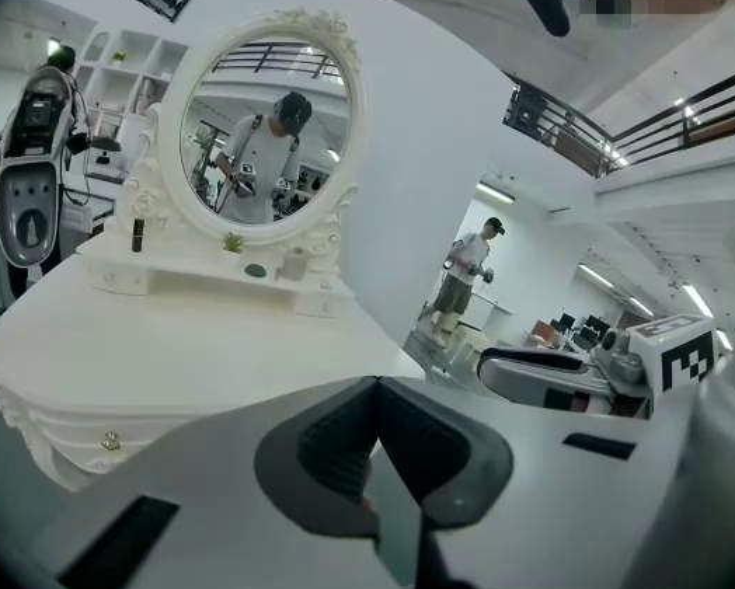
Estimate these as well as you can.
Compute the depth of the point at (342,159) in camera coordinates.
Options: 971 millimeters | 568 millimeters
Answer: 568 millimeters
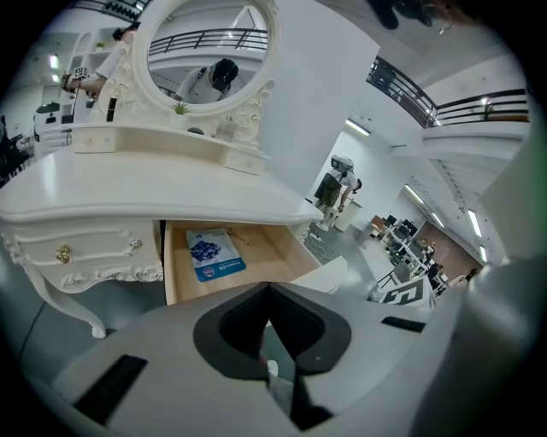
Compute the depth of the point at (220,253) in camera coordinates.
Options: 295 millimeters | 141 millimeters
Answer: 295 millimeters
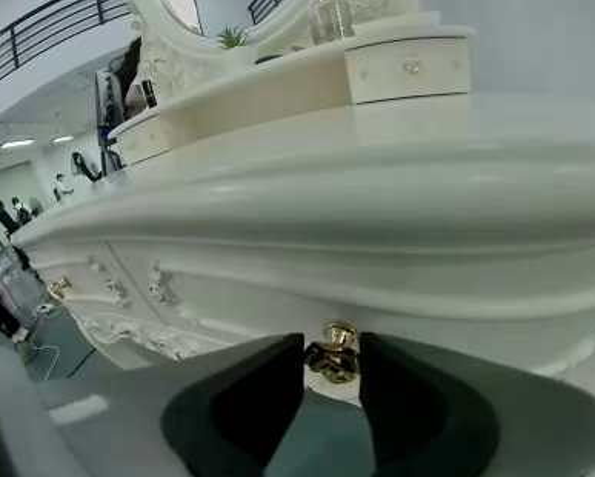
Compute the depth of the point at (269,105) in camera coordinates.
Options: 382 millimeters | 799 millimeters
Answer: 382 millimeters
